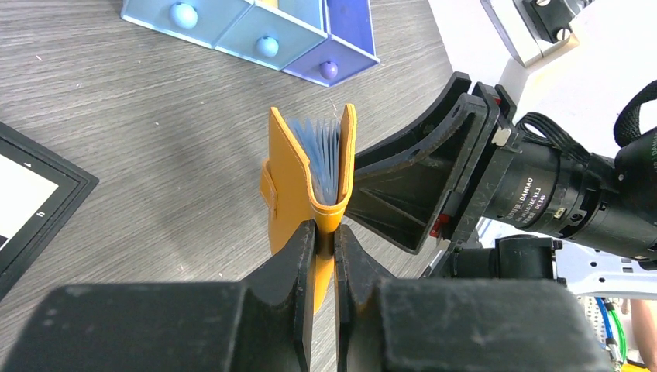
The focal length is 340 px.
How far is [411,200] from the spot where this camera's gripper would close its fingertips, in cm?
8.0

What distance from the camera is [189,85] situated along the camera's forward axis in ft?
0.932

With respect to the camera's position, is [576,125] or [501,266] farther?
[576,125]

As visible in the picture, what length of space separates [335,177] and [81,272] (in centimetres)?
18.6

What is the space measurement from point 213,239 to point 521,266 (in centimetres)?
38.3

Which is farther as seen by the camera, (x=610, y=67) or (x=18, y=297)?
(x=610, y=67)

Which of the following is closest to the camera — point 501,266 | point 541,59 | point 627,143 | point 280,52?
point 541,59

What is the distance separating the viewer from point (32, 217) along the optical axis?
18.7cm

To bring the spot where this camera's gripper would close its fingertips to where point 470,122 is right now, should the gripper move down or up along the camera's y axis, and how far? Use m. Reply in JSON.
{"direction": "up", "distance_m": 0.050}

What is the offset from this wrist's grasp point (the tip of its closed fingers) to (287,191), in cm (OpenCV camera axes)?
(-1.8, -1.6, 2.0)

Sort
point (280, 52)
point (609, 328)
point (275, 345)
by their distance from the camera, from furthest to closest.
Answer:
point (609, 328), point (280, 52), point (275, 345)

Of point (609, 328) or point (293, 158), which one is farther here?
point (609, 328)

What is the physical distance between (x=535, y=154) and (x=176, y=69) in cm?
27.3

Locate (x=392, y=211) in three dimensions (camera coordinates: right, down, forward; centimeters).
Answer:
(4.2, 1.6, 21.8)

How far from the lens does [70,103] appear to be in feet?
0.735

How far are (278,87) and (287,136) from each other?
21.3 cm

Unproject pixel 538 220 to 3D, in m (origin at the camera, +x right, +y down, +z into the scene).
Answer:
(0.123, 0.020, 0.194)

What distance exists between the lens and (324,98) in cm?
39.7

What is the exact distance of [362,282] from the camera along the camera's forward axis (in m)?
0.080

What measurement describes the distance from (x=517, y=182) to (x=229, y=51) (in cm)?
26.7

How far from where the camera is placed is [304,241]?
0.373 feet

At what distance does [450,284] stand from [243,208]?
0.281 m

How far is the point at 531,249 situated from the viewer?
43.0 cm

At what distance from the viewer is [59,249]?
20.8cm

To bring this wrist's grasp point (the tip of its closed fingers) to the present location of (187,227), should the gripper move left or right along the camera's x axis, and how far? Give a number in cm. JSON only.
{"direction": "left", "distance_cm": 10.9}

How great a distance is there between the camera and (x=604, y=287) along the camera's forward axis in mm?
378

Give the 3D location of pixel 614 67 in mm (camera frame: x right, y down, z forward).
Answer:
(461, -193, 534)
